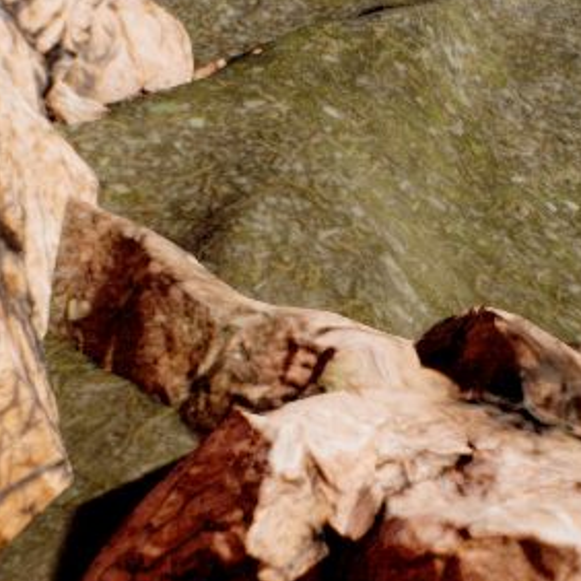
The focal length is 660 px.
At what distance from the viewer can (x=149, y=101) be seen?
111 ft

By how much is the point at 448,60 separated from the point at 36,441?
128 ft

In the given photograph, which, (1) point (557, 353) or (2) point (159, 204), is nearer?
(1) point (557, 353)

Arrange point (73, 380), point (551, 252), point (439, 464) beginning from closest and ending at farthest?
point (439, 464) < point (73, 380) < point (551, 252)

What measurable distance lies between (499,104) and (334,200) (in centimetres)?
2303

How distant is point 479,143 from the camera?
128 ft

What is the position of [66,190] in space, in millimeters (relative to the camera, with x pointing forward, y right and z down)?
(24927, -7587, -3535)

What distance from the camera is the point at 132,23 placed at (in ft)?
117

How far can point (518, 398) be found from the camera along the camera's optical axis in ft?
61.1

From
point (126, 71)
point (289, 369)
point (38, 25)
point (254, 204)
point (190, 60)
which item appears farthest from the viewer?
point (190, 60)

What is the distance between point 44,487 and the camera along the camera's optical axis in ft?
55.0

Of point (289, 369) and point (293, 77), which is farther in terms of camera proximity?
point (293, 77)

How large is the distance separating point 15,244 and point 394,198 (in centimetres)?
1758

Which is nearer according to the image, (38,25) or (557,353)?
(557,353)

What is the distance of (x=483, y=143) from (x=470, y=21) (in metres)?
20.8

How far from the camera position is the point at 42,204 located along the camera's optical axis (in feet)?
75.3

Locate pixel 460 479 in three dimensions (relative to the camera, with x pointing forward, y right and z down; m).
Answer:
(14.75, 3.95, 4.33)

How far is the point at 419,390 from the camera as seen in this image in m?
19.5

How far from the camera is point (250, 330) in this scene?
798 inches

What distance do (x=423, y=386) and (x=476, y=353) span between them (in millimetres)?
2226

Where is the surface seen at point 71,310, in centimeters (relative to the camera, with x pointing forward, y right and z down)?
(2228, -665, 59)

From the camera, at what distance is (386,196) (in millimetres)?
29609

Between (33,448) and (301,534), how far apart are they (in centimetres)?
695
